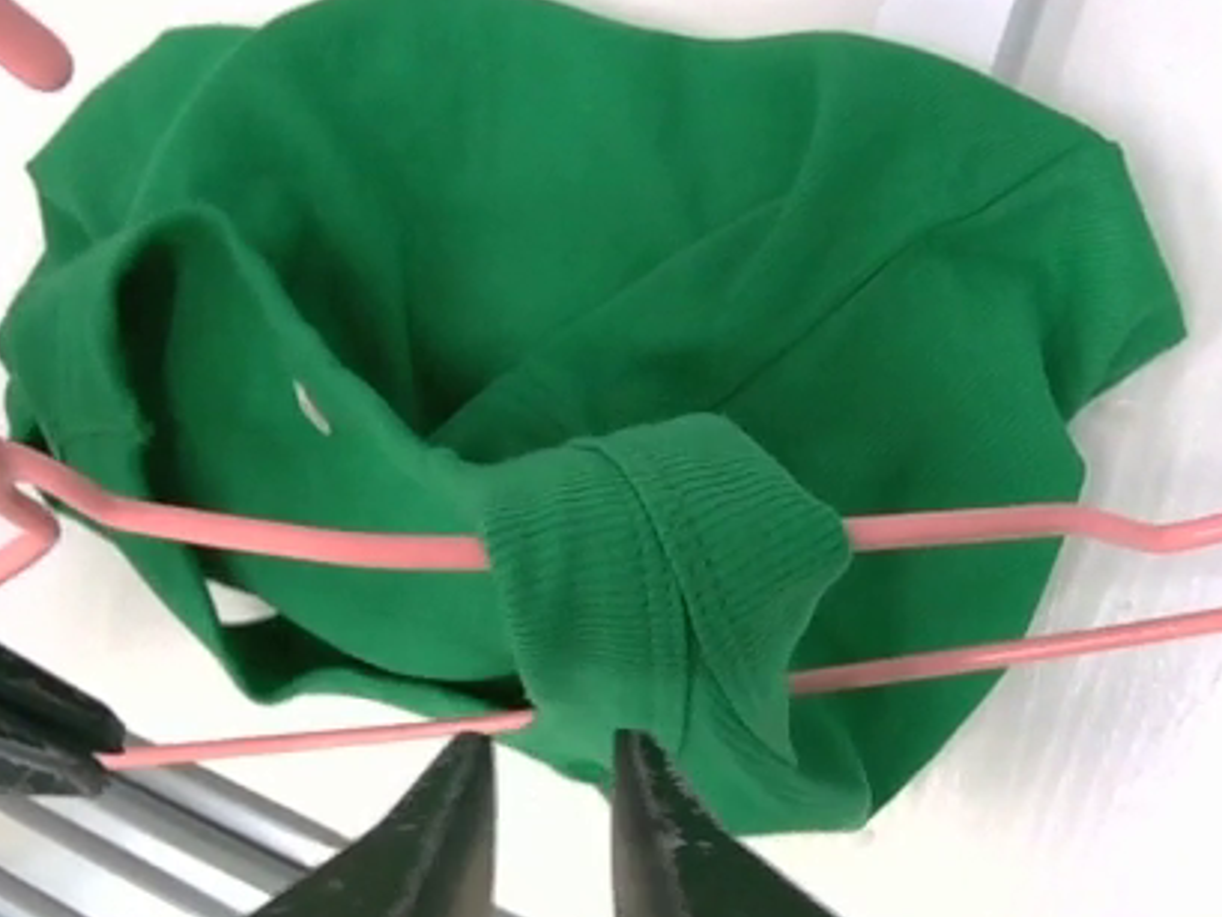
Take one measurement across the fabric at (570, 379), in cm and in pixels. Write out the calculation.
Real size ≈ 17.7 cm
Opposite edges: (478, 713), (666, 33)
Apparent size = sqrt((666 - 478)^2 + (713 - 33)^2) = 706 px
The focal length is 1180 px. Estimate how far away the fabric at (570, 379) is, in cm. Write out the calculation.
Distance from the camera = focal length * real size / apparent size = 1180 * 17.7 / 706 = 29.6 cm
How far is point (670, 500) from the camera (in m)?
0.155
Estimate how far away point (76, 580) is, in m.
0.399
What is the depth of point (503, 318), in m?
0.297
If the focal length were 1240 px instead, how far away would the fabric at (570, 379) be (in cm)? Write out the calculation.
Distance from the camera = focal length * real size / apparent size = 1240 * 17.7 / 706 = 31.1 cm
